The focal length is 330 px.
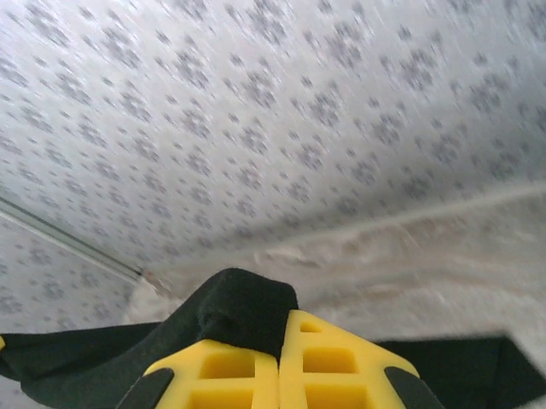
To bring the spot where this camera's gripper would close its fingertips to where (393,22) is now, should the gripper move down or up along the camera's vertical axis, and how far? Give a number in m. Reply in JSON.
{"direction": "up", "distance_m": 0.219}

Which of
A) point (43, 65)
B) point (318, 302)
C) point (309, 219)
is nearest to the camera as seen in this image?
point (43, 65)

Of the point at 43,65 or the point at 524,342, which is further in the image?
the point at 43,65

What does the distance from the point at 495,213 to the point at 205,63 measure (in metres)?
0.433

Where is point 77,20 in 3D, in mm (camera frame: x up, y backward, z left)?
(212, -378, 226)

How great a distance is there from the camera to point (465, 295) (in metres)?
0.419

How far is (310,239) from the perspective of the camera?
24.50 inches

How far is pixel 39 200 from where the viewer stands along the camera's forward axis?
2.354 ft

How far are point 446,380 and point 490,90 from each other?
0.328 meters

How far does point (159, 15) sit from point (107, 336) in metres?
0.352

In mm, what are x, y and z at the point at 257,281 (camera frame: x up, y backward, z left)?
(-21, -91, 5)

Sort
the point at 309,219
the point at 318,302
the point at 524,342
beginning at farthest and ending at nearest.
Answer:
the point at 309,219 > the point at 318,302 > the point at 524,342

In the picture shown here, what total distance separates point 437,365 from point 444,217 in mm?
213

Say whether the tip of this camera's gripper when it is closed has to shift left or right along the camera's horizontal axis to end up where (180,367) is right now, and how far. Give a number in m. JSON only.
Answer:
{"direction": "left", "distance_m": 0.019}

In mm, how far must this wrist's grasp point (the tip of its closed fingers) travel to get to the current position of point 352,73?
354

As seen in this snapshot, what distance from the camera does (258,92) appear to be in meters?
0.419

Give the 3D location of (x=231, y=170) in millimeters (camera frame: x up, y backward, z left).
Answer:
(56, -546, 70)

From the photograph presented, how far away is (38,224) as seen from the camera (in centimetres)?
76.6

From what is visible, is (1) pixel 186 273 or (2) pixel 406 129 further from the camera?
(1) pixel 186 273

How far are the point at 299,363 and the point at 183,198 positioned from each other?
592 millimetres

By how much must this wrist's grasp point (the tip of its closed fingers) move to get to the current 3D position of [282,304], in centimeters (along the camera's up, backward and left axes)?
(0.9, 0.5, -0.1)

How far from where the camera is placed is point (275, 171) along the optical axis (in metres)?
0.532

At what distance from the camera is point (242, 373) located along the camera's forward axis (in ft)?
0.238

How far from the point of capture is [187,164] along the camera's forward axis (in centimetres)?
54.9

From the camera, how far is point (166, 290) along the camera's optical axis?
0.789m

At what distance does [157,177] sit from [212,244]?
0.226m
